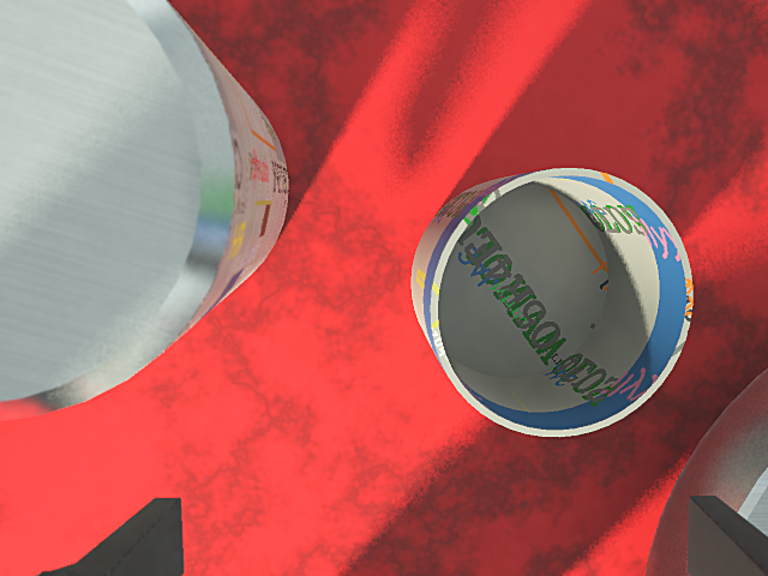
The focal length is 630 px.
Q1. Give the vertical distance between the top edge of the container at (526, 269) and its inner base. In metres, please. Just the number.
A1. 0.05

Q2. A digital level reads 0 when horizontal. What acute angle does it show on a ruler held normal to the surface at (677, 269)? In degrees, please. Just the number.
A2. 1

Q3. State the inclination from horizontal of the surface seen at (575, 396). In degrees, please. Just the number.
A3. 89

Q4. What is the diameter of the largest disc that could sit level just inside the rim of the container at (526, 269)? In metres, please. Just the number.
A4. 0.07

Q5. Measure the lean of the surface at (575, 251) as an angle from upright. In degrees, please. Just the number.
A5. 90

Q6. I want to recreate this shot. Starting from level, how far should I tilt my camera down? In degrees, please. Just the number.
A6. 81

